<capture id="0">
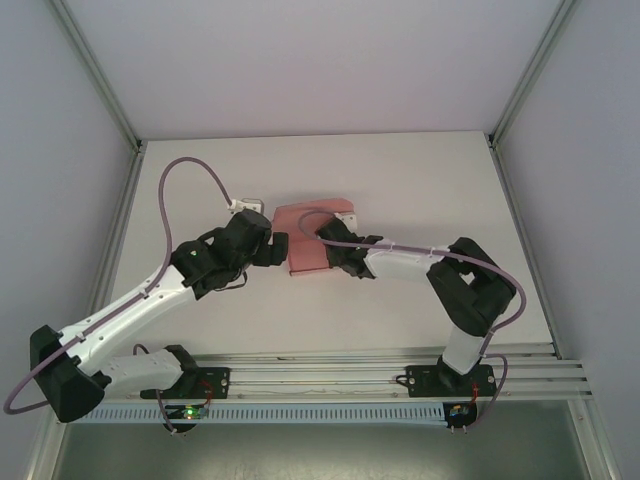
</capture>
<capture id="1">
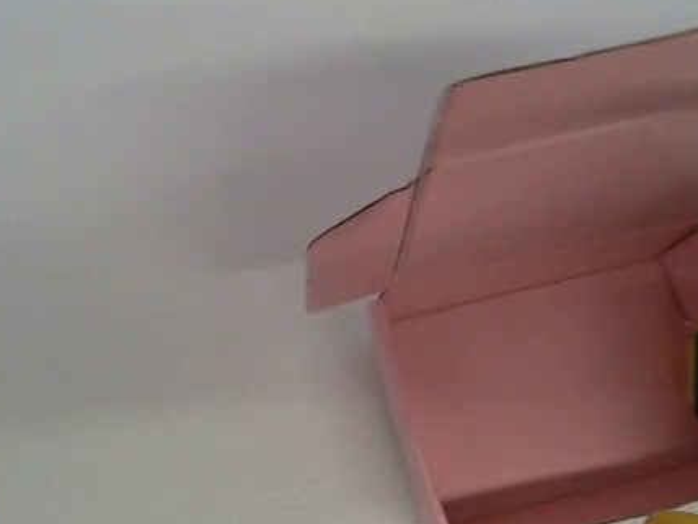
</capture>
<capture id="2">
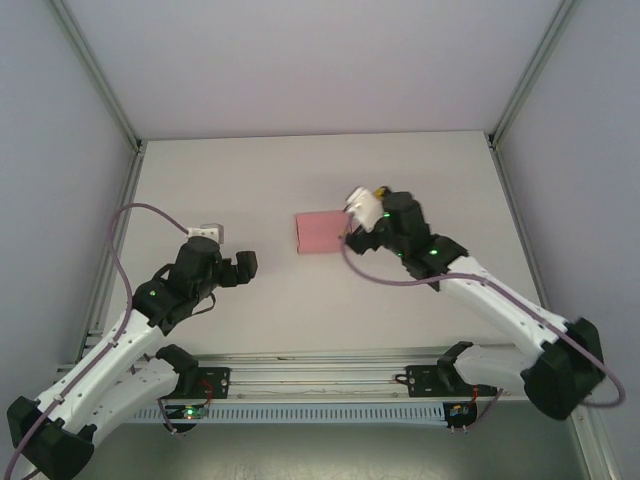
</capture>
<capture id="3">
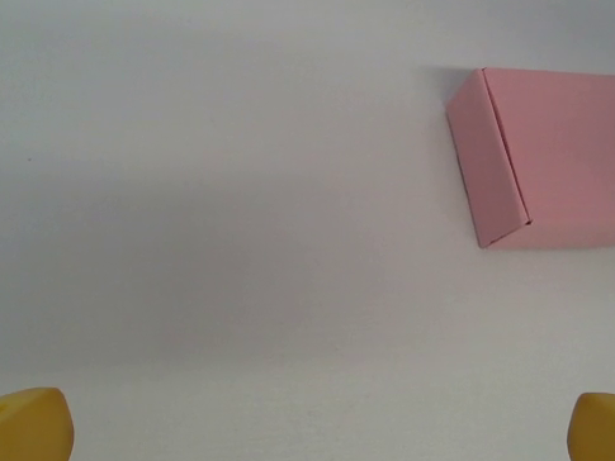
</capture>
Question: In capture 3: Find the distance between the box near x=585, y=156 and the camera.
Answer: 28.2 centimetres.

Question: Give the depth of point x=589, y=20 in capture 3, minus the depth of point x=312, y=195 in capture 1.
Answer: 6.7 centimetres.

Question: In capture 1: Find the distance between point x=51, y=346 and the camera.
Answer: 28.4 centimetres.

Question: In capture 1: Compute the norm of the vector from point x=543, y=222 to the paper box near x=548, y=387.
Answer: 11.4 centimetres.

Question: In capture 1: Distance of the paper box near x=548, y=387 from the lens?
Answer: 30.5 centimetres.

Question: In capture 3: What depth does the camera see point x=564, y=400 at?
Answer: 27.5 centimetres.

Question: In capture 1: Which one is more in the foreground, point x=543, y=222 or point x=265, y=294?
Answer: Point x=543, y=222.

